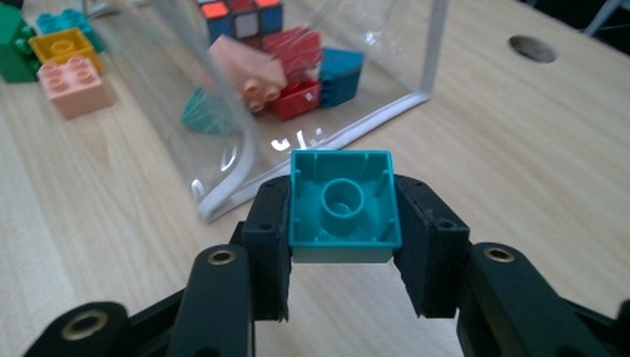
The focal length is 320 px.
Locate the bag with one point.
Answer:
(223, 112)

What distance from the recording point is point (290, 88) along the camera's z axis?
0.225 metres

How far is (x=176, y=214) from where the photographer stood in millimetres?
185

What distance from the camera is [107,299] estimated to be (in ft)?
0.511

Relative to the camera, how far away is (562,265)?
7.52 inches

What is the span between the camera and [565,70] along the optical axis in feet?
1.035

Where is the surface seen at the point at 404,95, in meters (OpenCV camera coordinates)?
(0.074, -0.068, 0.266)

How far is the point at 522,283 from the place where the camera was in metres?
0.059

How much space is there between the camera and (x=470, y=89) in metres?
0.282

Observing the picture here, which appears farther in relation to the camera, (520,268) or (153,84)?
(153,84)

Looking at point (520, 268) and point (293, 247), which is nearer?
point (520, 268)

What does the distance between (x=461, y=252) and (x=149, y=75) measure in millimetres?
260

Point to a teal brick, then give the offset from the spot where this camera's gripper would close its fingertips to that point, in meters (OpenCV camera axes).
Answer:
[342,206], offset (0.000, 0.002, -0.009)

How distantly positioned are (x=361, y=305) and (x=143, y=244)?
0.395ft

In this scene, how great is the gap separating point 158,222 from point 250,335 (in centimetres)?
15.2

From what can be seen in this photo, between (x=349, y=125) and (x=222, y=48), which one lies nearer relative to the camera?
(x=222, y=48)

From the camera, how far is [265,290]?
0.074 metres

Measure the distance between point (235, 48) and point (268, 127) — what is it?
0.200 ft

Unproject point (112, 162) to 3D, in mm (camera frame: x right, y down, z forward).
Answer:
(-127, -10, 201)
